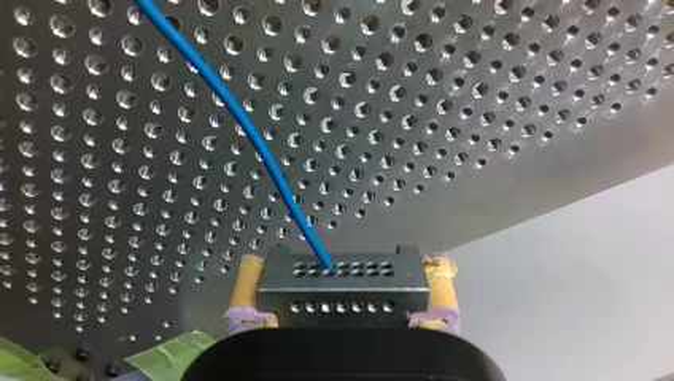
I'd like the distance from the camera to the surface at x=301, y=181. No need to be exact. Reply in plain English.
Looks like 11 inches.
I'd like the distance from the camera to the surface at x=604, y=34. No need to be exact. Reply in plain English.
Looks like 10 inches.
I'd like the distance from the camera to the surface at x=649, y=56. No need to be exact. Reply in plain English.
Looks like 10 inches.
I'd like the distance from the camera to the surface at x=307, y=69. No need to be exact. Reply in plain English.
Looks like 9 inches.
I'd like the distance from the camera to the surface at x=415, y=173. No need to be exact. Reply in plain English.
Looks like 11 inches.
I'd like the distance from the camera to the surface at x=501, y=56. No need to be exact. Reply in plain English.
Looks like 10 inches.
